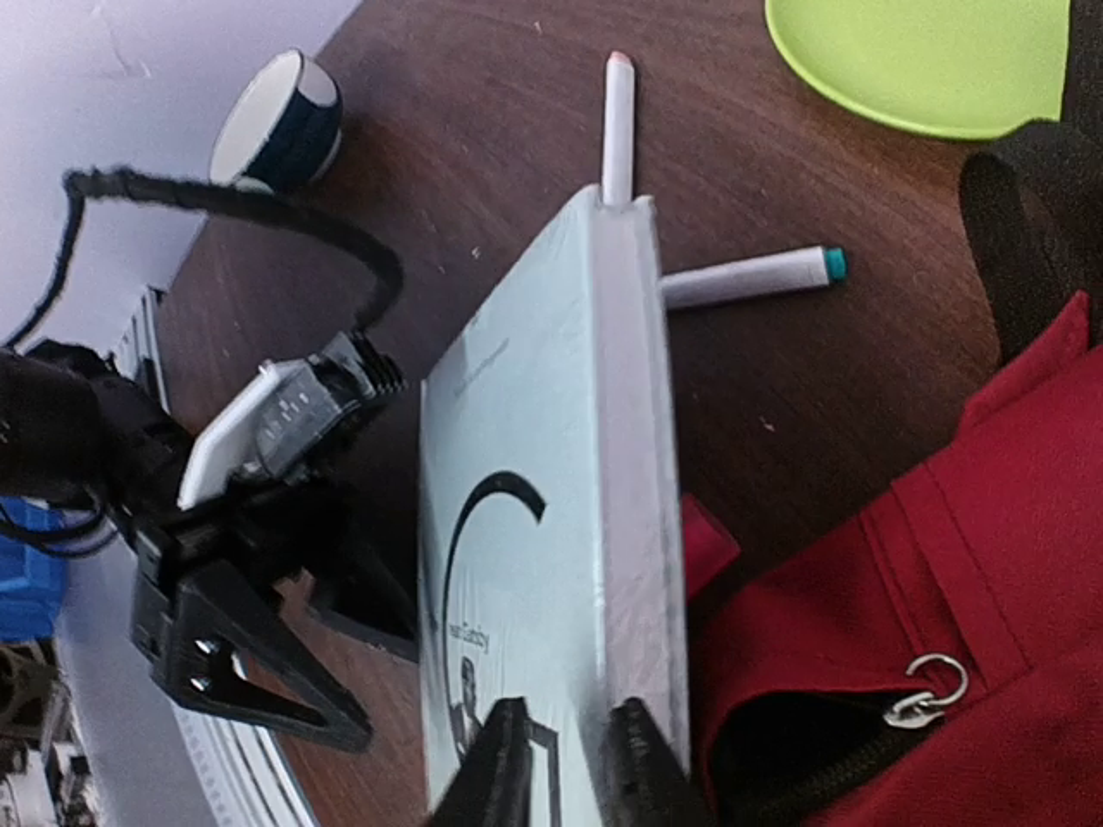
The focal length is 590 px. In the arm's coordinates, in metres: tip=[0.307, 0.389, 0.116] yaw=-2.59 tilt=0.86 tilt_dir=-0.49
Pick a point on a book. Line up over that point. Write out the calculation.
Book: pixel (548, 578)
Where the gripper would land: (576, 719)
Gap right in the picture ≈ -0.009 m
Gap up in the picture ≈ 0.027 m
Picture right, in the arm's axes = (cos(yaw), sin(yaw)) = (cos(-2.59), sin(-2.59)) = (-0.852, -0.524)
Picture up, in the arm's axes = (-sin(yaw), cos(yaw)) = (0.524, -0.852)
Move = gap right · picture right + gap up · picture up = -0.009 · (-0.852, -0.524) + 0.027 · (0.524, -0.852) = (0.022, -0.018) m
Target = tip + move = (0.307, 0.389) + (0.022, -0.018) = (0.329, 0.371) m
Length of the move = √(0.022² + (-0.018)²) = 0.028 m
Lined up already (within 0.02 m)? 0.028 ≥ 0.02, so no
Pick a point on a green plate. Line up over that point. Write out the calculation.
Green plate: pixel (962, 69)
Where the gripper would land: (576, 719)
Gap right in the picture ≈ 0.128 m
Gap up in the picture ≈ 0.196 m
Picture right, in the arm's axes = (cos(yaw), sin(yaw)) = (cos(-2.59), sin(-2.59)) = (-0.852, -0.524)
Picture up, in the arm's axes = (-sin(yaw), cos(yaw)) = (0.524, -0.852)
Move = gap right · picture right + gap up · picture up = 0.128 · (-0.852, -0.524) + 0.196 · (0.524, -0.852) = (-0.006, -0.234) m
Target = tip + move = (0.307, 0.389) + (-0.006, -0.234) = (0.301, 0.155) m
Length of the move = √((-0.006)² + (-0.234)²) = 0.234 m
Lined up already (within 0.02 m)? 0.234 ≥ 0.02, so no
